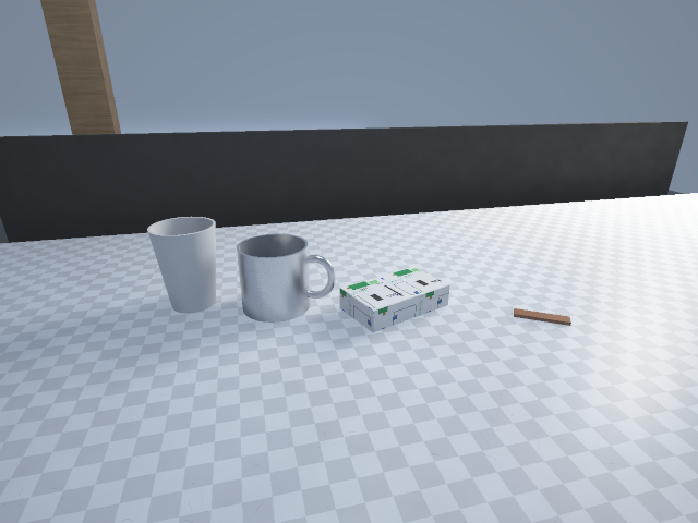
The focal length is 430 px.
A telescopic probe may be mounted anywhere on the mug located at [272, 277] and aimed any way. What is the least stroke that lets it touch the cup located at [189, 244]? ~0.03 meters
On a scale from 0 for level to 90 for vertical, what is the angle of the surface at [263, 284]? ~90°
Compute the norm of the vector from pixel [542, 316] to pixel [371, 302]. ~0.22 meters
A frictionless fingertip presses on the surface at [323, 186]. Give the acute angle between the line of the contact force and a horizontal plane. ~0°
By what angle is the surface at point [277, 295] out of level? ~90°
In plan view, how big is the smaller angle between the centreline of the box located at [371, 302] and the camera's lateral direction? ~34°
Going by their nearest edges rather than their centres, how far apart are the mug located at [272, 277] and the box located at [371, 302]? ~0.01 meters
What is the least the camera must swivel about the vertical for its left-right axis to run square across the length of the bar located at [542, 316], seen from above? ~71°
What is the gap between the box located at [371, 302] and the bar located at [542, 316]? ~0.08 meters
